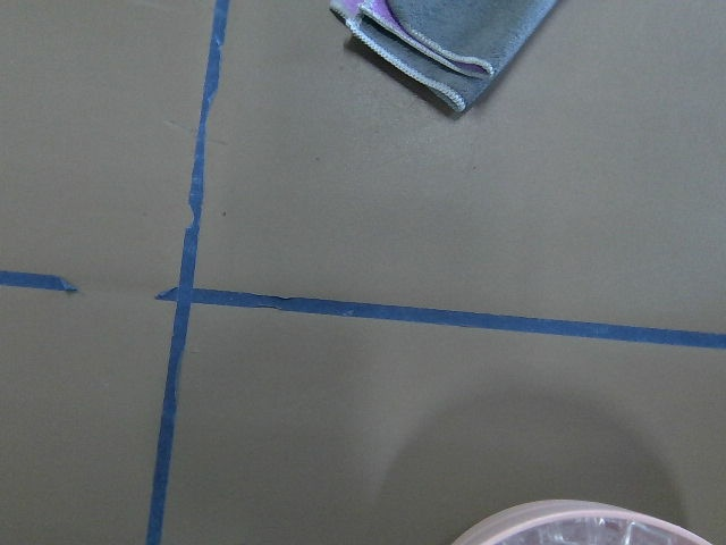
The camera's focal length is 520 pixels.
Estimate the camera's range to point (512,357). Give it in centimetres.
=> 35.0
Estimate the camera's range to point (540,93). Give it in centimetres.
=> 36.5
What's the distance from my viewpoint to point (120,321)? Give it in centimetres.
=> 35.5
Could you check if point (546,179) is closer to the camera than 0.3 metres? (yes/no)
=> no
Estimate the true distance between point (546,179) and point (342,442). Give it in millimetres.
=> 224
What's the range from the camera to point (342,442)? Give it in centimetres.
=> 34.6
